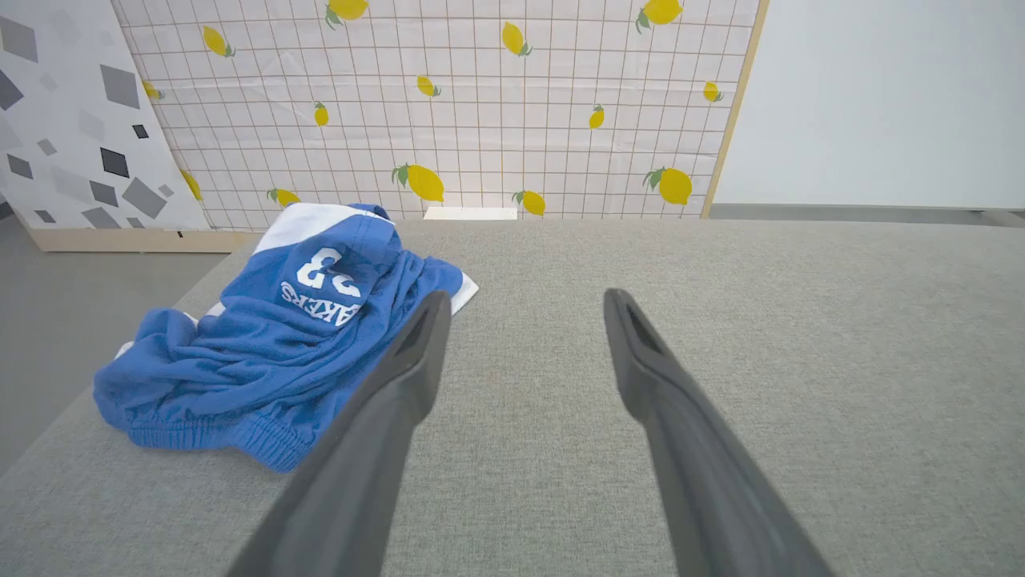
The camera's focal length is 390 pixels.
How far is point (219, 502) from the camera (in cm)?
18.4
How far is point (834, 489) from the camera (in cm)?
18.2
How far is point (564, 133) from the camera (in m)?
0.843
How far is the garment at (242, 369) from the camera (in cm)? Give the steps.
Real span ≈ 17.4 cm
Edge pixels: (162, 447), (393, 225)
Apparent span = √((393 - 162)² + (447 - 225)²) = 320 px
Depth = focal length × real span / apparent span = 390 × 17.4 / 320 = 21.2 cm
